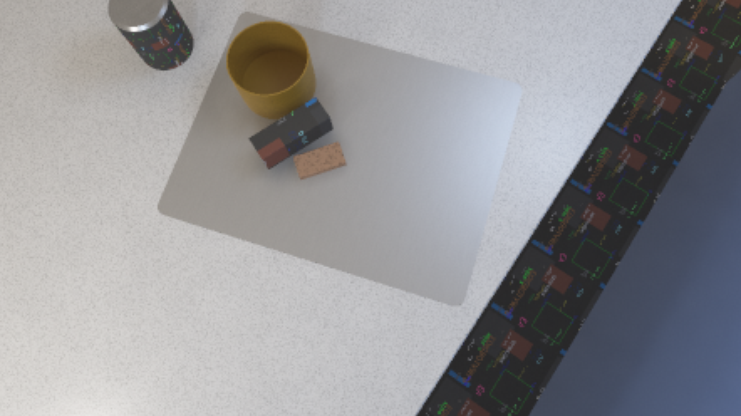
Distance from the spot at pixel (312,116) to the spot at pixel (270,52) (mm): 133
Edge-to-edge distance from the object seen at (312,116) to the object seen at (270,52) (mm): 11
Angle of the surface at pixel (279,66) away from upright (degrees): 90
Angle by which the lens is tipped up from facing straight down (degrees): 15
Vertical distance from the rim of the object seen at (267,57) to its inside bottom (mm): 71
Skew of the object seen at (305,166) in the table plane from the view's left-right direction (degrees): 19
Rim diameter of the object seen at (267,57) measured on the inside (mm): 98
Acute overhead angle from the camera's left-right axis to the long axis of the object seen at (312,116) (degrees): 33
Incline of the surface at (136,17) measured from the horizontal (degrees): 1
